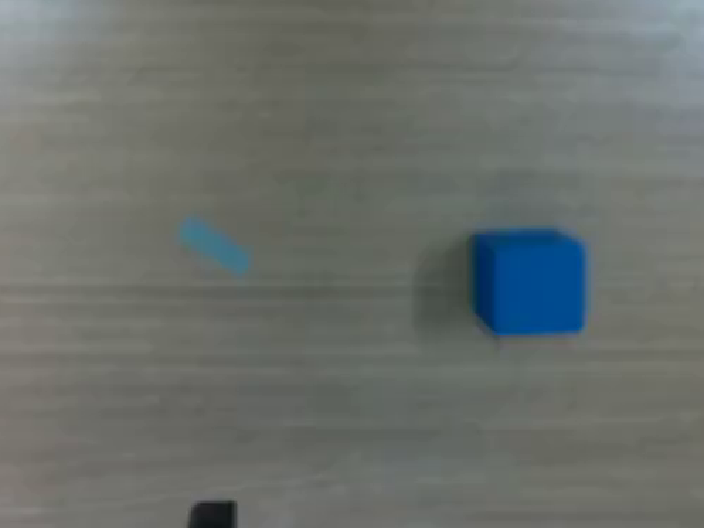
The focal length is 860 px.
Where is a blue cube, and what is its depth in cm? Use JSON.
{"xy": [526, 271], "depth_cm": 23.9}
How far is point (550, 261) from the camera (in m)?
0.239
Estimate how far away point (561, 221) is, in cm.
26.4
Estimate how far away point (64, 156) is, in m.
0.251
